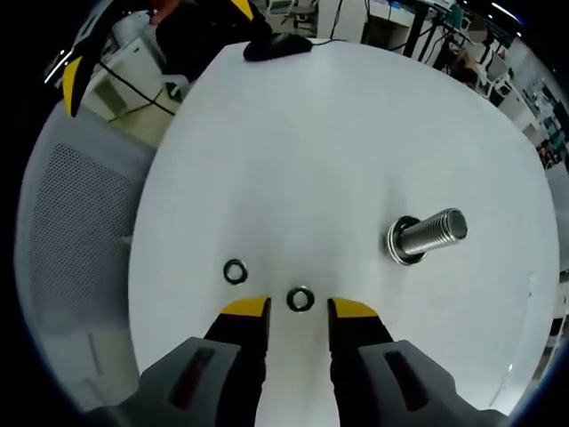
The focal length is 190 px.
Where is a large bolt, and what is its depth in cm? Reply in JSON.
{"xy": [412, 237], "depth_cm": 10.0}
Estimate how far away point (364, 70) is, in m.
0.196
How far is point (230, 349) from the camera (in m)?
0.061
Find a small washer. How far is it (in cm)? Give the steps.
Position in the image: (300, 291)
Edges: (286, 299), (314, 299)
Apparent size = 314 - 286 = 28 px
Actual size: about 1.9 cm
Depth = focal length * actual size / apparent size = 190 * 1.9 / 28 = 12.9 cm
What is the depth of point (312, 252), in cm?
13.1
